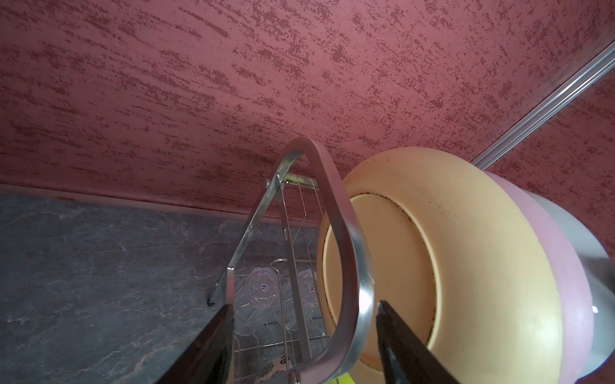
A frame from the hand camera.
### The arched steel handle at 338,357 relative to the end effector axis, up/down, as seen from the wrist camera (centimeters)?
Down: 3.3 centimeters

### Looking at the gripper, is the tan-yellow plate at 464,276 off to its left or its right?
Right

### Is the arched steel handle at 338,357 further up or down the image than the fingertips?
Down

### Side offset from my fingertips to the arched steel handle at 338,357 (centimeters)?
Right: 1.8 centimeters

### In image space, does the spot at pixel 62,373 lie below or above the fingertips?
Below

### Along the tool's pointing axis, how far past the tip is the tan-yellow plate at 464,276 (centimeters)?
1.9 centimeters

